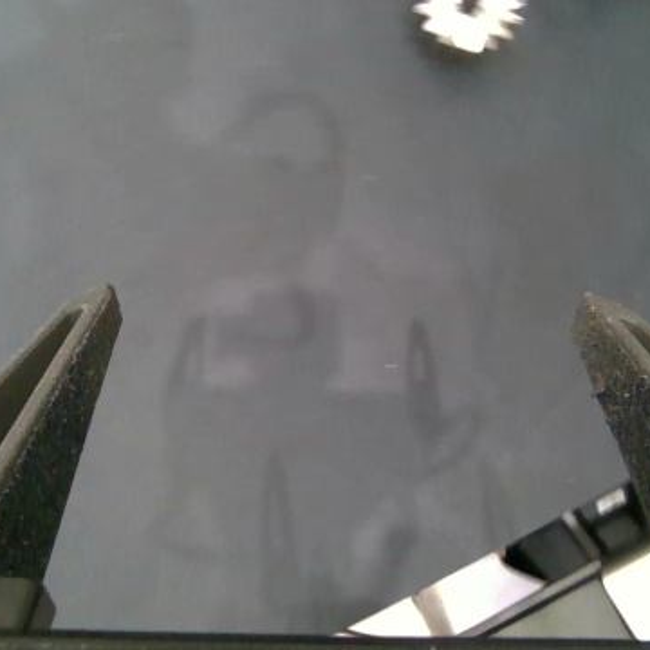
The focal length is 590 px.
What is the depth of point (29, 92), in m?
0.270
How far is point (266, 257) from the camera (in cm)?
28.3
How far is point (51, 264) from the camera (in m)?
0.276
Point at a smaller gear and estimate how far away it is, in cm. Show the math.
Position in the image: (472, 29)
Edge pixels: (423, 27), (510, 27)
Apparent span = 510 − 423 = 87 px
True span ≈ 3.9 cm
Depth = focal length × true span ÷ apparent span = 590 × 3.9 ÷ 87 = 26.4 cm
